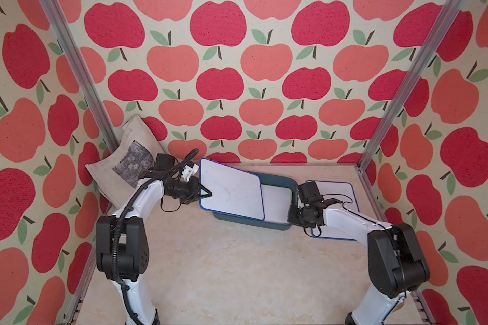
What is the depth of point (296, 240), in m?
0.960
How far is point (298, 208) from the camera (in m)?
0.885
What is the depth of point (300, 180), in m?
1.168
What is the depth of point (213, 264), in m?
0.914
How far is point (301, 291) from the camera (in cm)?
85.4
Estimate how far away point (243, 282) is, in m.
0.873
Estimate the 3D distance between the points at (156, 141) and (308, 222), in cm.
74.2
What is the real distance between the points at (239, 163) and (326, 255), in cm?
60.5
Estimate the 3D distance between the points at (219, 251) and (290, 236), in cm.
28.6
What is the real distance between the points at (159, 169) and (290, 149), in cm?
68.5
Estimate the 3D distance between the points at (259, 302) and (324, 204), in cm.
39.6
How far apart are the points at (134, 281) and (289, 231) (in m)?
0.634
